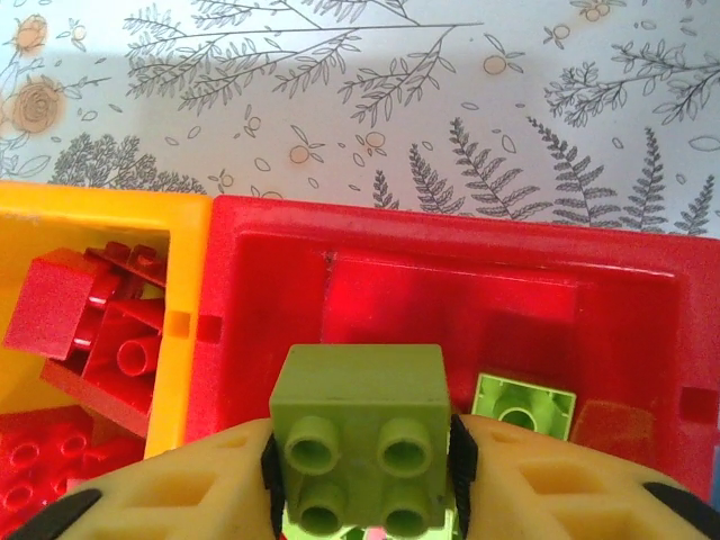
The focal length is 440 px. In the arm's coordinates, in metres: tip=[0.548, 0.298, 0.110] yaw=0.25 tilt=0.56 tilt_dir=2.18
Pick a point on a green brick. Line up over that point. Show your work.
Green brick: pixel (360, 398)
Spot straight below the gripper: (368, 437)
Gap right in the picture ≈ 0.002 m
Gap up in the picture ≈ 0.011 m
Picture right, in the arm's axes = (cos(yaw), sin(yaw)) = (cos(0.25), sin(0.25)) = (0.969, 0.247)
Picture up, in the arm's axes = (-sin(yaw), cos(yaw)) = (-0.247, 0.969)
Move = gap right · picture right + gap up · picture up = 0.002 · (0.969, 0.247) + 0.011 · (-0.247, 0.969) = (-0.001, 0.011) m
New position = tip + move = (0.548, 0.298) + (-0.001, 0.011) = (0.547, 0.309) m
Length of the move = √((-0.001)² + 0.011²) = 0.011 m
Lined up before moving (within 0.02 m)? 0.011 < 0.02, so yes
